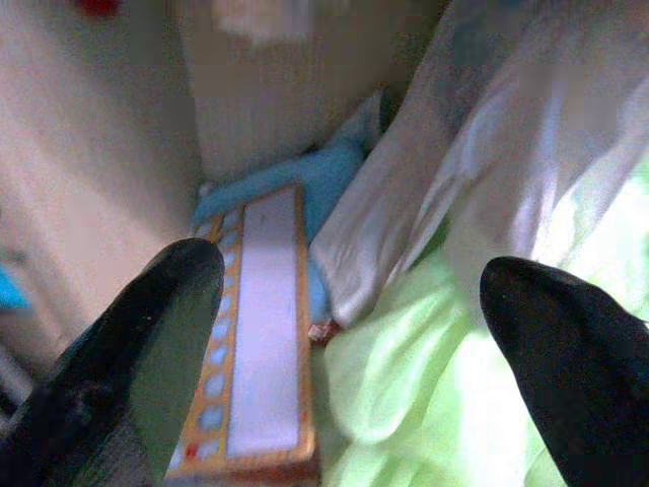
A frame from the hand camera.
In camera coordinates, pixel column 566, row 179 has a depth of 24.7 centimeters.
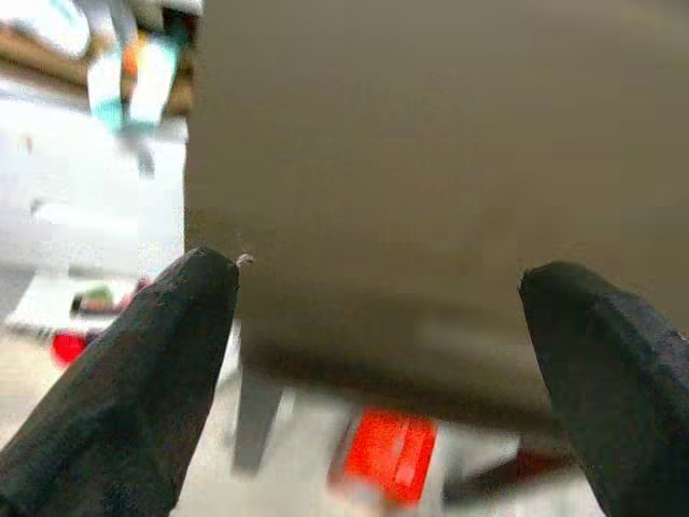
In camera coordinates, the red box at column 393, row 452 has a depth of 64.5 centimeters.
